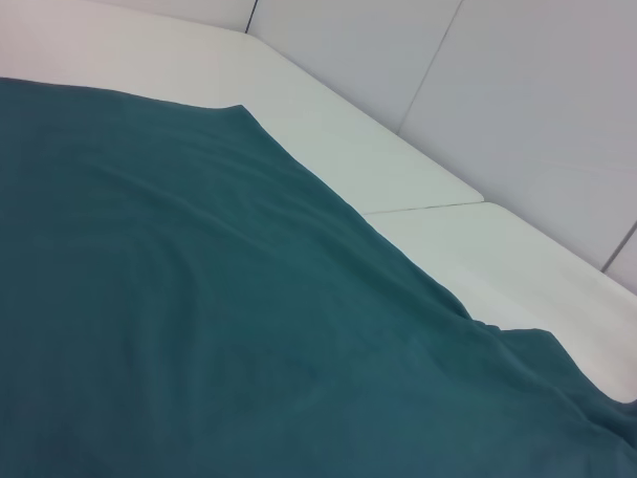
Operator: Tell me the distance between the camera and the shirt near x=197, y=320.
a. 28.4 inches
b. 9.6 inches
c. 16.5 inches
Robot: c
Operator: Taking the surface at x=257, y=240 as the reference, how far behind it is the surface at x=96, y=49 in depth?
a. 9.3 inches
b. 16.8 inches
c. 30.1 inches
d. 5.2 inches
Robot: a
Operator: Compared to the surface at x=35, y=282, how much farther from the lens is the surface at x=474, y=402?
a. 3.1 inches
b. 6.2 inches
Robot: a
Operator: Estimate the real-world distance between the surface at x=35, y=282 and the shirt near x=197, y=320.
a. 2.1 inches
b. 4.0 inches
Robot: b
